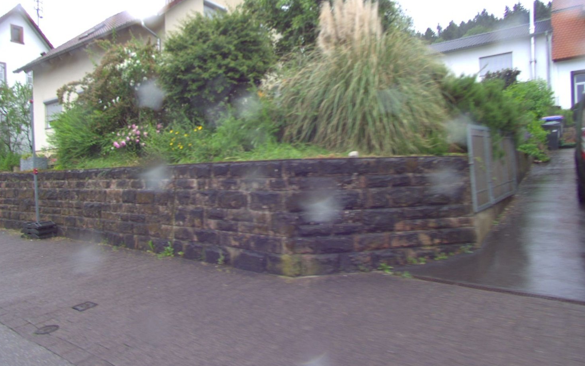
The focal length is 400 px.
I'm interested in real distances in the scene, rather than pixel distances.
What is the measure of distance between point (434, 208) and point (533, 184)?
16.8 ft

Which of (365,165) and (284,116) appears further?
(284,116)

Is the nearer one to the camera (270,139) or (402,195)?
(402,195)

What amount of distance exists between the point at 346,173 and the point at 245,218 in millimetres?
1471

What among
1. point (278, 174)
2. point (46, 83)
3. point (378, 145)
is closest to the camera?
point (278, 174)

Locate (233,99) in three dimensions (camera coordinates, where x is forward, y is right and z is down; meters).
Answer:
(7.84, -1.17, -1.61)

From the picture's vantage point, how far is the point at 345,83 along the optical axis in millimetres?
6248

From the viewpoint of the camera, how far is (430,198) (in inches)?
220

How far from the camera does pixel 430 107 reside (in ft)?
20.4

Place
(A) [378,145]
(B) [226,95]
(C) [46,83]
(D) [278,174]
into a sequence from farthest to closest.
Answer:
(C) [46,83]
(B) [226,95]
(A) [378,145]
(D) [278,174]

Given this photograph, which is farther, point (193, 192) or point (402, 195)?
point (193, 192)

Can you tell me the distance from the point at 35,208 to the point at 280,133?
6.44 metres

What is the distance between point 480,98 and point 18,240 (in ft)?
30.3

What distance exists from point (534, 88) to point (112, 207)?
26.4 ft

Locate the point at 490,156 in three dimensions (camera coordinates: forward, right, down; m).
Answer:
(6.49, 3.04, -0.40)

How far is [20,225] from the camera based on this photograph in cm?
917

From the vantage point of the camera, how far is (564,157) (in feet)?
41.9

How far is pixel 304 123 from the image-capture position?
6.24 metres

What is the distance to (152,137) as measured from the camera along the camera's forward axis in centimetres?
765

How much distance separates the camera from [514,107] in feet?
22.4

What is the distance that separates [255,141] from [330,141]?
1.25 m

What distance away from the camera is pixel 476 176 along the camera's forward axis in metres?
5.83

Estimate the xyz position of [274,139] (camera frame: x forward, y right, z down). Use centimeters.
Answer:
(631, -29, -67)
